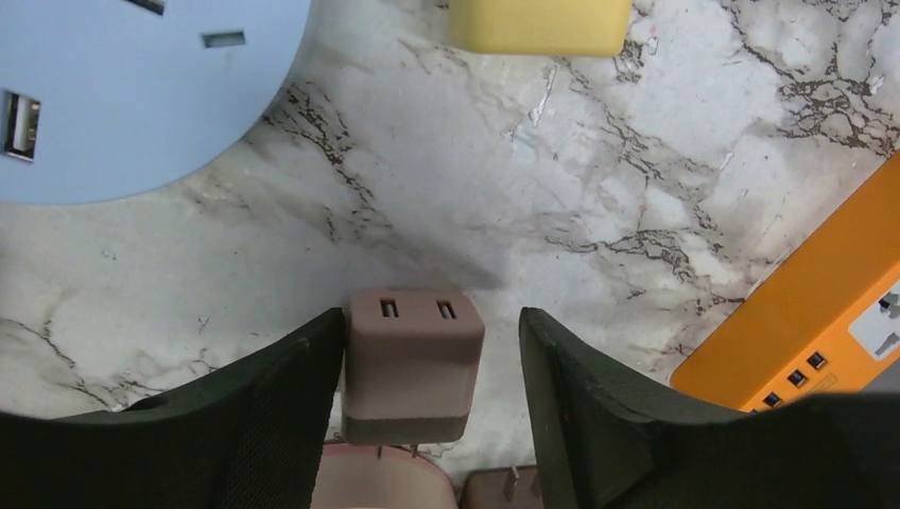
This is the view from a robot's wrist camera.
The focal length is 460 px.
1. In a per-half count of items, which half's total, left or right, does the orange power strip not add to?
left
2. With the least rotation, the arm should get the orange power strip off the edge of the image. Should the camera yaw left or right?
left
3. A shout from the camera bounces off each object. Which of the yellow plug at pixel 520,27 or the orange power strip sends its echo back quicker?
the yellow plug
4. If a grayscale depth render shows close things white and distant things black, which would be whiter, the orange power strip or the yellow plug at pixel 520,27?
the yellow plug
